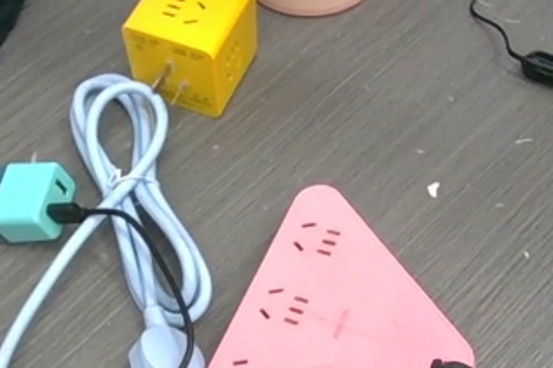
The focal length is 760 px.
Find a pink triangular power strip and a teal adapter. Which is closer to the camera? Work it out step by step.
Pink triangular power strip: pixel (342, 330), depth ≈ 35.9 cm
Teal adapter: pixel (28, 185), depth ≈ 41.7 cm
Compare the depths: 35.9 < 41.7
Closer to the camera: pink triangular power strip
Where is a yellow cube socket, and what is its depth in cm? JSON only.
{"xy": [192, 20], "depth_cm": 42.6}
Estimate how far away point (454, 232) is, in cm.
42.1
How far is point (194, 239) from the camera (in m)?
0.43
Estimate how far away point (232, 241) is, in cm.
42.9
